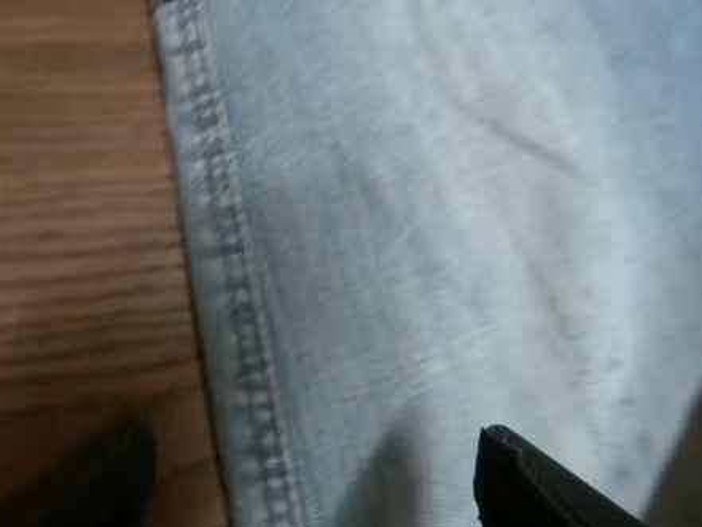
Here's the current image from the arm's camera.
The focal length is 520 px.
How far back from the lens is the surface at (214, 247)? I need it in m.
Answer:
Approx. 0.127 m
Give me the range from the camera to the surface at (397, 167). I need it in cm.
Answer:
Approx. 14.5 cm
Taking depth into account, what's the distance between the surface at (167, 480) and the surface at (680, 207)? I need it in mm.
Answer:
Approx. 167 mm
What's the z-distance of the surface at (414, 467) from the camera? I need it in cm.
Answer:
Approx. 12.7 cm
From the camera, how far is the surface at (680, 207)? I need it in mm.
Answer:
Approx. 167 mm
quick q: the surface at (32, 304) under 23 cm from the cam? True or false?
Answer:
True
